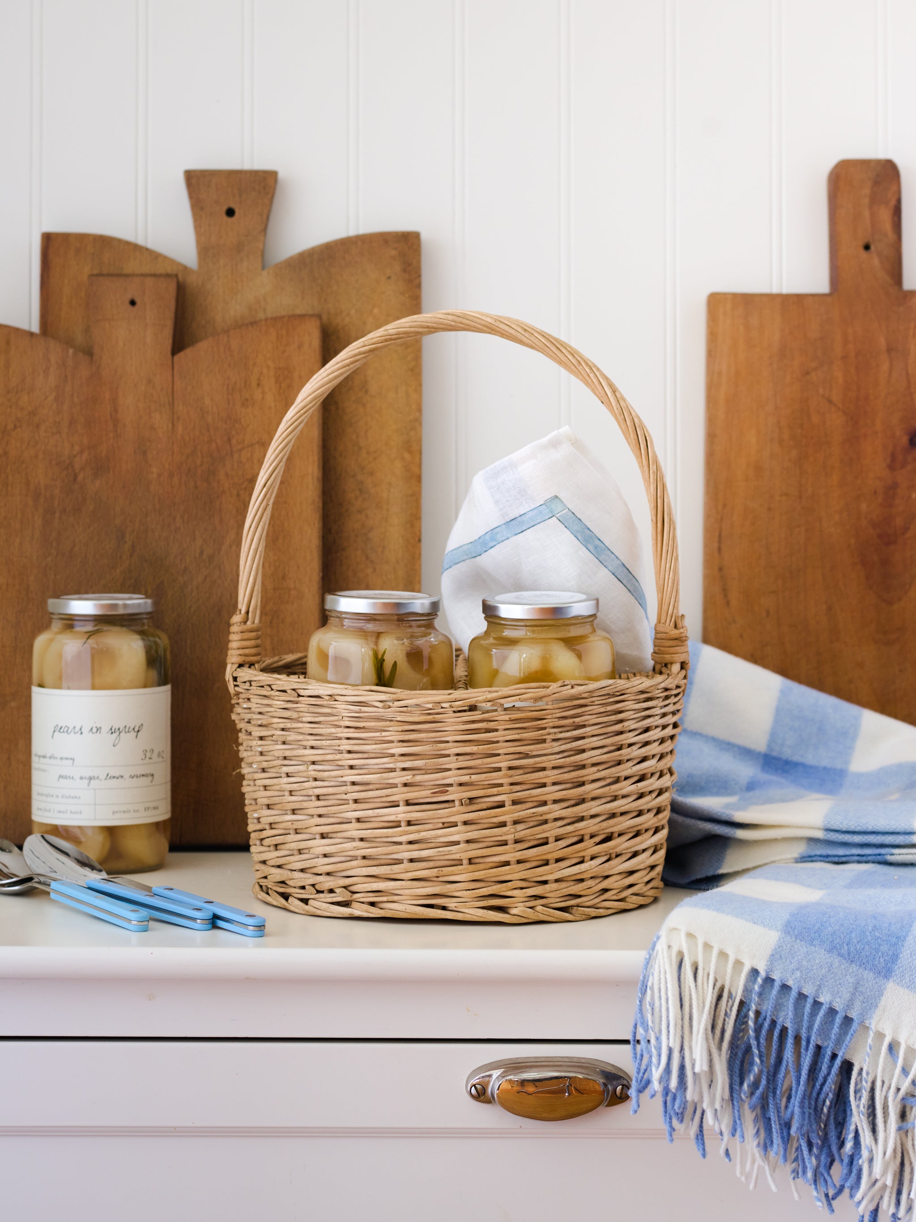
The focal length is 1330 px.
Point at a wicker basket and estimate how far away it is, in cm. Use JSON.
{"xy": [462, 745], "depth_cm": 76.4}
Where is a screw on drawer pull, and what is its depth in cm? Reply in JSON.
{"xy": [550, 1087], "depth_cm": 74.7}
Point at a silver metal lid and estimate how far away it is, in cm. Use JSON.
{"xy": [540, 605], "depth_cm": 77.9}
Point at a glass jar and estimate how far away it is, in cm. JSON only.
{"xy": [103, 731], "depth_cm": 88.7}
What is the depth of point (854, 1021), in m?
0.691
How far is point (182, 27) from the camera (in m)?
1.069
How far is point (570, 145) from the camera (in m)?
1.081
